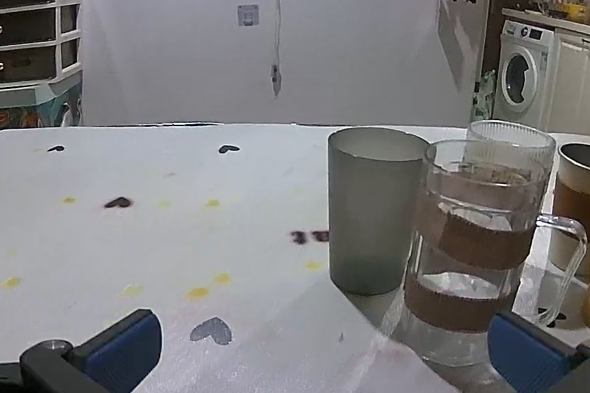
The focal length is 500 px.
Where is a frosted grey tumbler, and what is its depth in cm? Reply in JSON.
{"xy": [372, 210], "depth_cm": 33.5}
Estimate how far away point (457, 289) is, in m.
0.278
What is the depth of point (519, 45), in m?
2.885
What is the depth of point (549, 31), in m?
2.569
